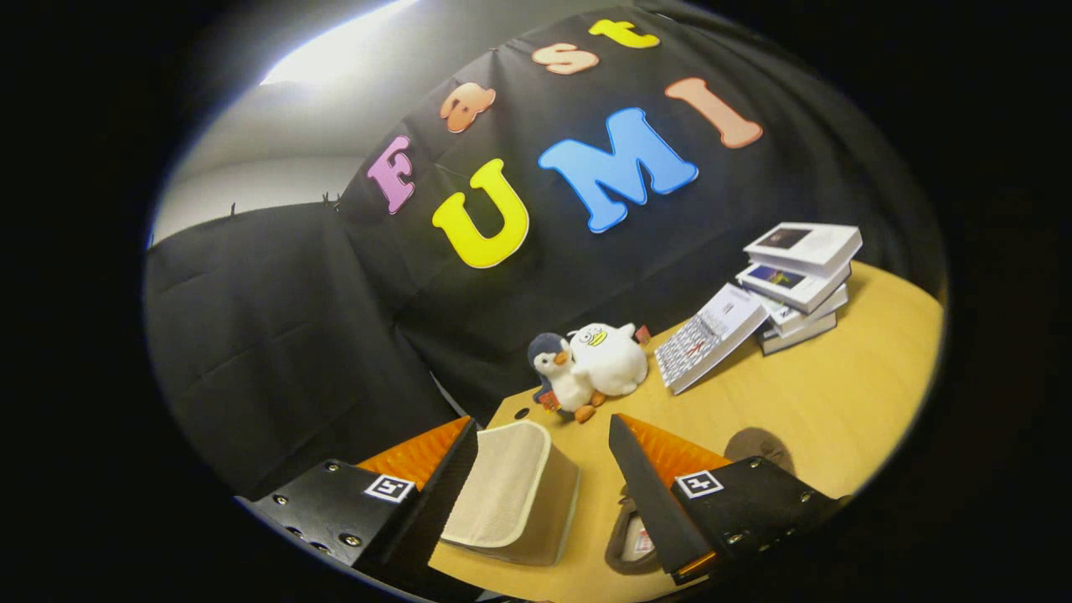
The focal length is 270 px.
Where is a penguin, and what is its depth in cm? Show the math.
Pixel: (608, 354)
Opposite edges: (575, 361), (645, 356)
Apparent span = √((645 - 575)² + (361 - 356)²) = 70 px
Physical span ≈ 16.0 cm
Distance = focal length · physical span / apparent span = 270 · 16.0 / 70 = 61.7 cm
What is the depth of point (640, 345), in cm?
65.3
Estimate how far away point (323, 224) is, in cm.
84.4
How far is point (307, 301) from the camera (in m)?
0.714
